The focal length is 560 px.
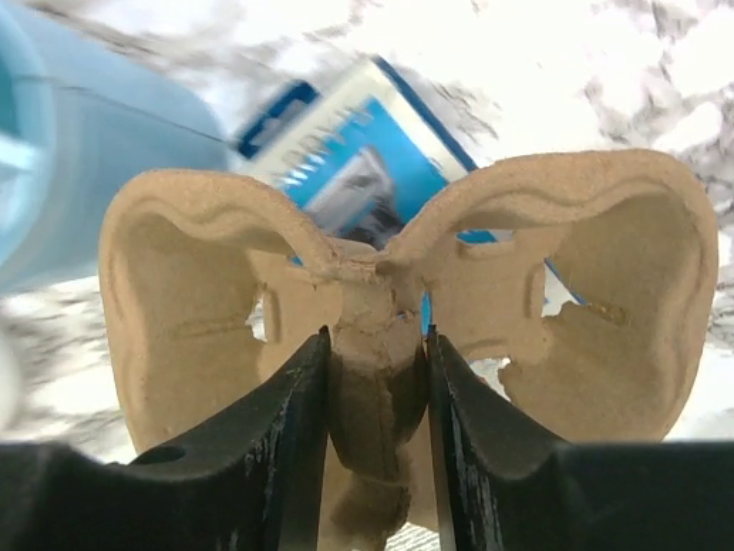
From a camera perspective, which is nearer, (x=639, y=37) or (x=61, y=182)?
(x=61, y=182)

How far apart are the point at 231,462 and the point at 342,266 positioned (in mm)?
67

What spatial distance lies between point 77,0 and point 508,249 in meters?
0.28

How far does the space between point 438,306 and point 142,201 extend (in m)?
0.09

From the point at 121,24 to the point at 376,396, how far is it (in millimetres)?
282

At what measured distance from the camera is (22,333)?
1.102 feet

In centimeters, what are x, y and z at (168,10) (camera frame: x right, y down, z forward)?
(-10.7, -14.3, 30.6)

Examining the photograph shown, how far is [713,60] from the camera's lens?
0.28 m

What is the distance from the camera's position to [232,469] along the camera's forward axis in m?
0.07

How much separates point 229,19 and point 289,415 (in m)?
0.27

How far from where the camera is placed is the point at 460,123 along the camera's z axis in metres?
0.30

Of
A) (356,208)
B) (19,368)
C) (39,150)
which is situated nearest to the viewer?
(39,150)

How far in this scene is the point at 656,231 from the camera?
15.9 centimetres

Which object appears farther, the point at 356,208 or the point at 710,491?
the point at 356,208

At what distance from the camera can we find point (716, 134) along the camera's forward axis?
284 millimetres

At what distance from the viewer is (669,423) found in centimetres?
17.4

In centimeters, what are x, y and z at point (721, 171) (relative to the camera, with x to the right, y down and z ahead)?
(19.1, -5.6, 28.6)

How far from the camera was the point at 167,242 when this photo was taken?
163 mm

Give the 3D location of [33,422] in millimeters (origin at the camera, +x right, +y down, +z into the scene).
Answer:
(-198, 87, 342)

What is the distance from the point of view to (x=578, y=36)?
11.26 inches

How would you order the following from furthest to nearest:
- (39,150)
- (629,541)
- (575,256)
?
(575,256) > (39,150) > (629,541)

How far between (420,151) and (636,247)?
0.425 ft

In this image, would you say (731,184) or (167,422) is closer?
(167,422)
